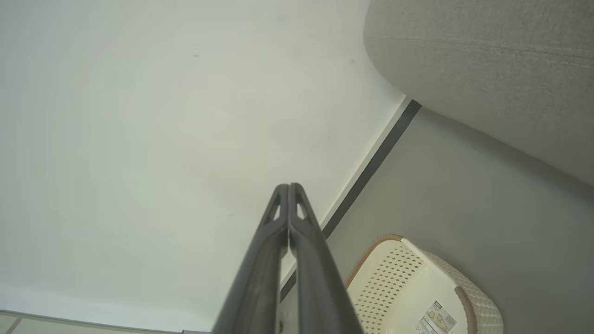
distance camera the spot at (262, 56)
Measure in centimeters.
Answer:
It's about 51.8 cm away.
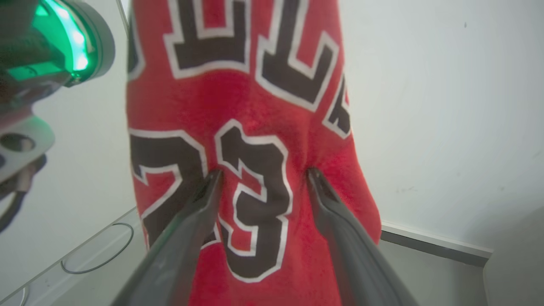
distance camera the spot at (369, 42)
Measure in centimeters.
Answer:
It's about 41.8 cm away.
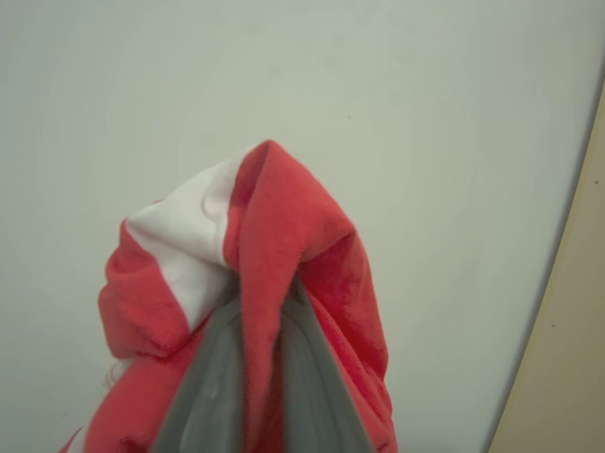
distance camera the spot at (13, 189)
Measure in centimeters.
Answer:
It's about 33.3 cm away.
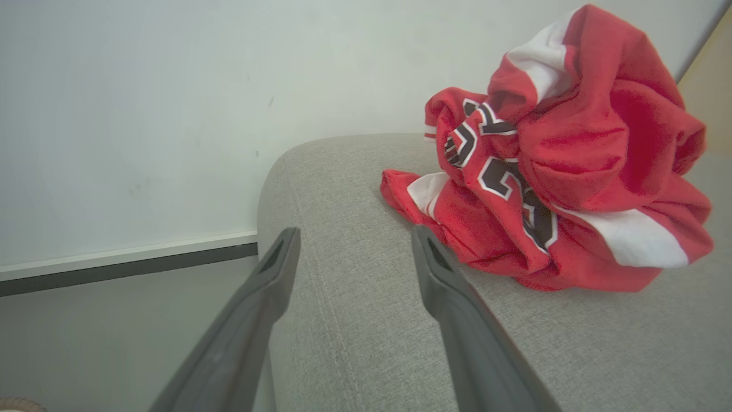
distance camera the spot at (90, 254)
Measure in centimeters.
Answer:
It's about 49.9 cm away.
